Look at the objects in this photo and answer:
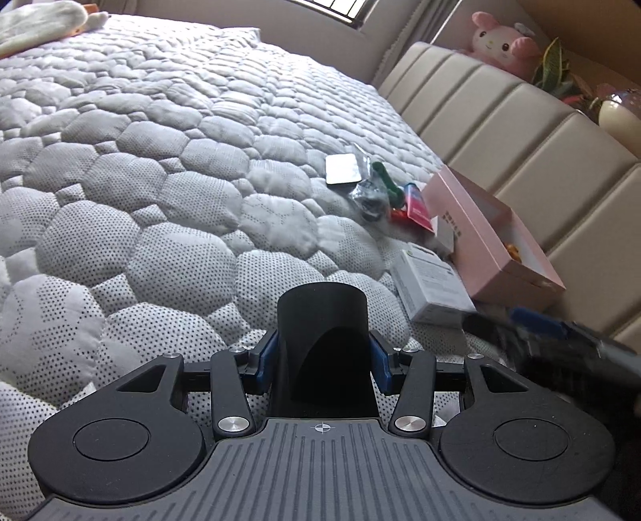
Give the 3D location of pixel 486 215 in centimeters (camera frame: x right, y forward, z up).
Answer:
(30.1, 48.0, 9.0)

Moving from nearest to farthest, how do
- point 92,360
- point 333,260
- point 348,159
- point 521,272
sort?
point 92,360 → point 333,260 → point 521,272 → point 348,159

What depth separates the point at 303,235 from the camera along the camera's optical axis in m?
0.251

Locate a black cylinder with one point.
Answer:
(322, 320)

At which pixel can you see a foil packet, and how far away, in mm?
[343, 174], 337 mm

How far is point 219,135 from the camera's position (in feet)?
0.996

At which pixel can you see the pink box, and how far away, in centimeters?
(486,236), 30.9 centimeters

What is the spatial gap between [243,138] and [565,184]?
53.5 cm

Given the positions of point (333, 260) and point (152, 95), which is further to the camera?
point (152, 95)

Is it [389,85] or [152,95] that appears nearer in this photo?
[152,95]

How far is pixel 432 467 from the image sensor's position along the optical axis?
0.155 feet

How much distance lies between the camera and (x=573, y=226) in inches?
14.52

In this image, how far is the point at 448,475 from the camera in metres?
0.044

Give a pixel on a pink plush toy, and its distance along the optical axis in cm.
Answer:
(501,41), 80.5 cm

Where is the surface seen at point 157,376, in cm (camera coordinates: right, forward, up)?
(-5.2, 8.0, -3.5)

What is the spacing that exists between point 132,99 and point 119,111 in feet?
0.127

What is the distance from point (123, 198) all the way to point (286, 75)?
0.662 meters

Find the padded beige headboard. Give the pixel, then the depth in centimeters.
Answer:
(521, 132), 49.5 centimeters

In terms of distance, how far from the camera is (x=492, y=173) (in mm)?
556

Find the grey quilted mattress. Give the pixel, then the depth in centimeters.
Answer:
(140, 180), 20.5 centimeters

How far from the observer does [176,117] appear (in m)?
0.286

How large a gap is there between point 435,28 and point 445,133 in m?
1.373

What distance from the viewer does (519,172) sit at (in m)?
0.493
